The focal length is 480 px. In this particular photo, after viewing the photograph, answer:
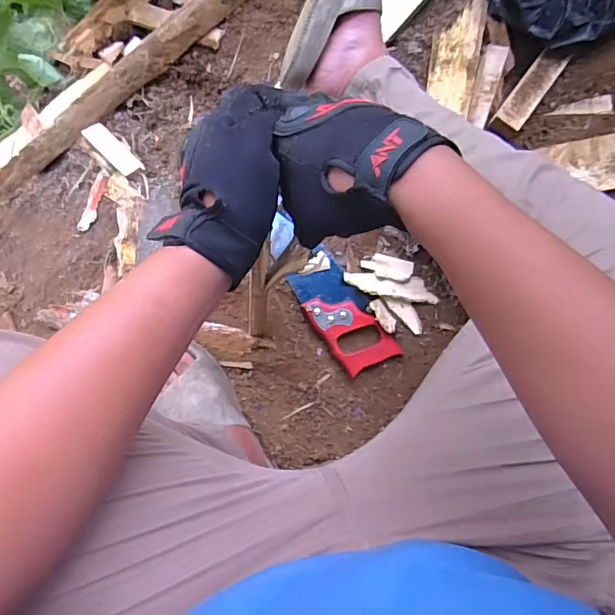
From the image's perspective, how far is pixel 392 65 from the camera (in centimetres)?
68.9

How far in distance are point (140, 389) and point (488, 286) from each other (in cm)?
21.4

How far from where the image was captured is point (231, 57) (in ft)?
2.71

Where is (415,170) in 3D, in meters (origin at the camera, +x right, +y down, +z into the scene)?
(0.061, -0.077, 0.270)

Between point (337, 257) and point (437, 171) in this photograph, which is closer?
point (437, 171)

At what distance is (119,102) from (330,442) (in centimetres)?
66.1

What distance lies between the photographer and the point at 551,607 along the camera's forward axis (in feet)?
0.88

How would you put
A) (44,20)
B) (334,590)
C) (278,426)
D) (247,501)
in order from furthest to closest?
(44,20) > (278,426) > (247,501) > (334,590)

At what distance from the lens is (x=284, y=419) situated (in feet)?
2.26

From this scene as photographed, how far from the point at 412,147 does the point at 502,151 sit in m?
0.39

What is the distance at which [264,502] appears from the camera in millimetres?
381

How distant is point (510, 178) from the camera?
57.9 centimetres

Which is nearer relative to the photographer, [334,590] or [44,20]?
[334,590]

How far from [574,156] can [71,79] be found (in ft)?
2.93

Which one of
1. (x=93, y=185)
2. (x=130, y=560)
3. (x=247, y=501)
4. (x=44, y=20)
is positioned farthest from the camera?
(x=44, y=20)

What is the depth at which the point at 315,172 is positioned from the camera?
0.30 m

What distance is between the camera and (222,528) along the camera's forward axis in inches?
14.10

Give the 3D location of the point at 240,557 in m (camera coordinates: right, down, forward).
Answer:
(-0.049, 0.182, 0.351)

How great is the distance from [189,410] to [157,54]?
1.943 ft

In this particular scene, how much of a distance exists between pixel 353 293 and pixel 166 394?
0.30 meters

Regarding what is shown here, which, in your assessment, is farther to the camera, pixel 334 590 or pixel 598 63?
pixel 598 63

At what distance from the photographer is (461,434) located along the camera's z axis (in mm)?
435

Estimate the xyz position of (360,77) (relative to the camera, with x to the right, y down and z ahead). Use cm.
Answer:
(7.4, -32.4, 67.8)
